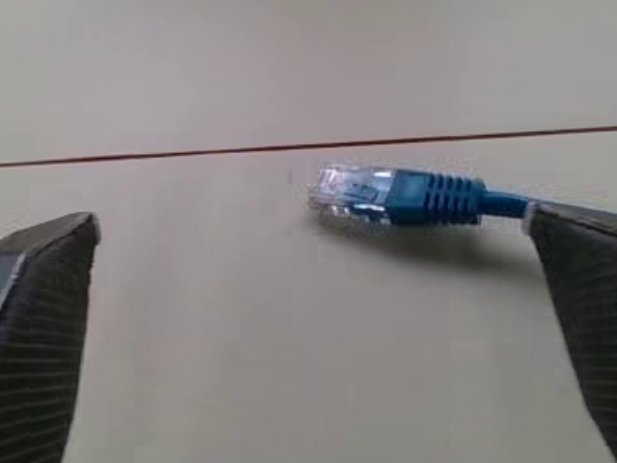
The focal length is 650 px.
Give the depth of the surface at (447, 191) relative to the camera. 149 millimetres
Estimate the distance from the camera to the surface at (169, 348). 155 millimetres
The surface at (504, 143) — depth? 168 millimetres
please estimate depth for the surface at (419, 385) 141 millimetres
Which is farther away in this picture, the surface at (9, 370) or the surface at (233, 316)? The surface at (233, 316)
